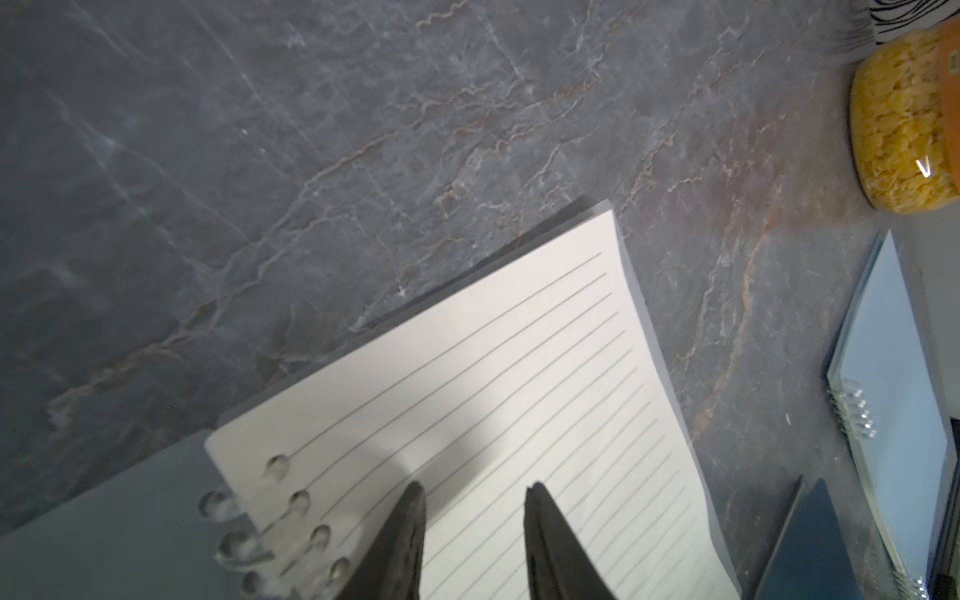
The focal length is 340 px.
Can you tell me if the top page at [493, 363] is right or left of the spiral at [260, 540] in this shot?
right
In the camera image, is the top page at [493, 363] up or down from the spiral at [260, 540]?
up
